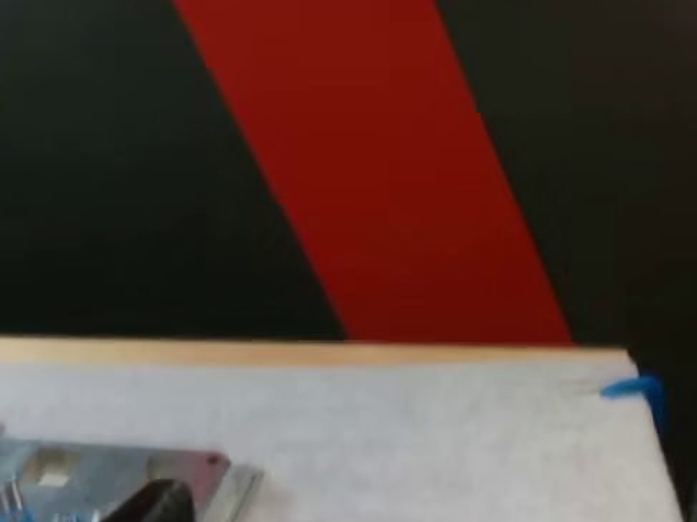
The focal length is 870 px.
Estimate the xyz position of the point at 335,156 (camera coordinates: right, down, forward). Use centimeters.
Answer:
(-1.5, -12.7, 106.6)

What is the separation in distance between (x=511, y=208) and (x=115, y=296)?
549 mm

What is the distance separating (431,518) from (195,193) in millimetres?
619

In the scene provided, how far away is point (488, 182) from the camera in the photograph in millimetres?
1047

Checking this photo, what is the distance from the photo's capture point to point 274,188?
1.099 meters

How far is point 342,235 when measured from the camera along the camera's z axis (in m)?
1.115

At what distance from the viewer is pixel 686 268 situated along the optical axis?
104.6 centimetres

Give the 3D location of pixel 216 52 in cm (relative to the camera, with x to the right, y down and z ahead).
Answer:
(-15.1, -24.0, 102.7)

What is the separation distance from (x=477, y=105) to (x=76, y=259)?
0.570 m

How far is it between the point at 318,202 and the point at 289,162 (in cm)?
6.1

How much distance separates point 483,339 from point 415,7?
44.0 cm

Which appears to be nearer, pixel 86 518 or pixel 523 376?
pixel 86 518

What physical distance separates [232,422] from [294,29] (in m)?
0.476

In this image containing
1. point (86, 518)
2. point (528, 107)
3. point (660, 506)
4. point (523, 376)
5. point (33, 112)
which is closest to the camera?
point (86, 518)

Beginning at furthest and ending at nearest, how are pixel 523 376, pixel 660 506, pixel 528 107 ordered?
pixel 528 107
pixel 523 376
pixel 660 506

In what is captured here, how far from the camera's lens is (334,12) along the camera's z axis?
98.1cm

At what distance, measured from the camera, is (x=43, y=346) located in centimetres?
88.1

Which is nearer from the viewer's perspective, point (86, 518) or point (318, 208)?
point (86, 518)

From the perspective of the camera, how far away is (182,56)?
103.7 cm

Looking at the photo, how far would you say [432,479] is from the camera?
2.162 feet

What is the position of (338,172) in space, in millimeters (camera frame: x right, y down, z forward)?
(-12, -109, 1074)

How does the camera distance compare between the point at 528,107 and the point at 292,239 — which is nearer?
the point at 528,107

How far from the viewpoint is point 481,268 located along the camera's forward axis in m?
1.104
